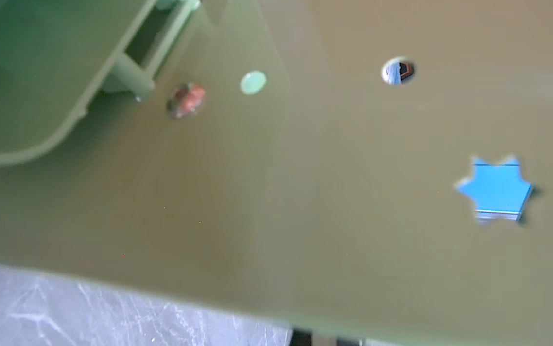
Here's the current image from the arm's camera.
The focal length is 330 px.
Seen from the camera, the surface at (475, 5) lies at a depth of 5.6 centimetres.
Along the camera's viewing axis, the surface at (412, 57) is 5.8 centimetres out.
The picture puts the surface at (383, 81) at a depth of 5.8 centimetres.
